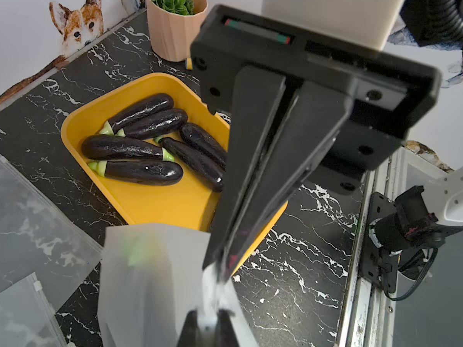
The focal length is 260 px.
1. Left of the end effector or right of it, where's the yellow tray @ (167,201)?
Left.
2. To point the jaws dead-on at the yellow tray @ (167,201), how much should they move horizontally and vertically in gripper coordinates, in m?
0.072 metres to the left; 0.153 metres down.
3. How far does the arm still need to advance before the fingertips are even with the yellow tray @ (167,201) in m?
Approx. 0.329 metres.
